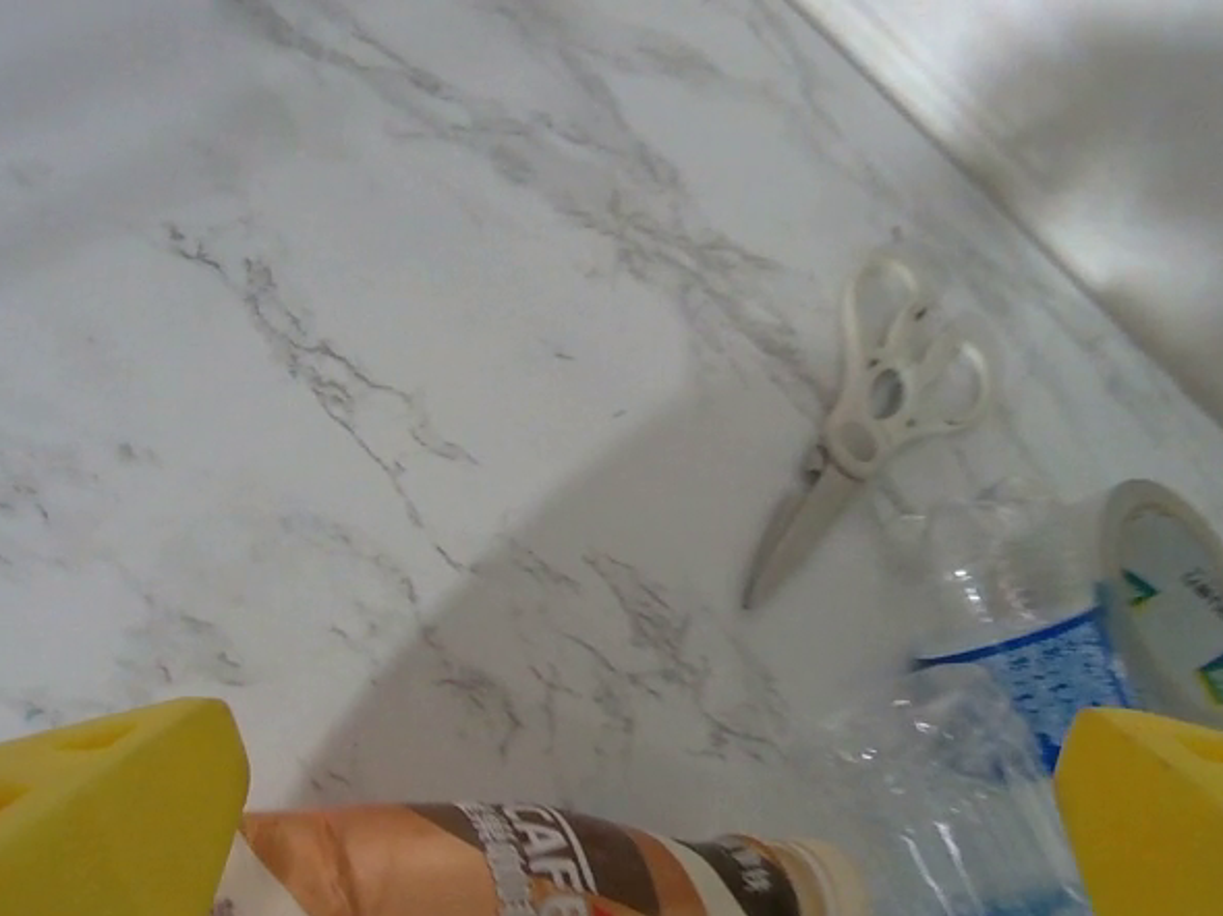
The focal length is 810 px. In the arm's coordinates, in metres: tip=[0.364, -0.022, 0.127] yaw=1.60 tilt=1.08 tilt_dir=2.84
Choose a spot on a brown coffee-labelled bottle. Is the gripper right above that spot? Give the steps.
Brown coffee-labelled bottle: at (521, 902)
Where the gripper would land: (448, 798)
Offset right in the picture ≈ 0.011 m
Offset up in the picture ≈ -0.016 m
Picture right, in the arm's axes = (cos(yaw), sin(yaw)) = (cos(1.60), sin(1.60)) = (-0.029, 1.000)
Picture up, in the arm's axes = (-sin(yaw), cos(yaw)) = (-1.000, -0.029)
Move = offset right * picture right + offset up * picture up = 0.011 * (-0.029, 1.000) + (-0.016) * (-1.000, -0.029) = (0.016, 0.011) m
Goal = tip + move = (0.364, -0.022) + (0.016, 0.011) = (0.380, -0.011) m
Distance to move = sqrt(0.016^2 + 0.011^2) = 0.019 m
Lined up (within 0.02 m)? 0.019 < 0.02, so yes
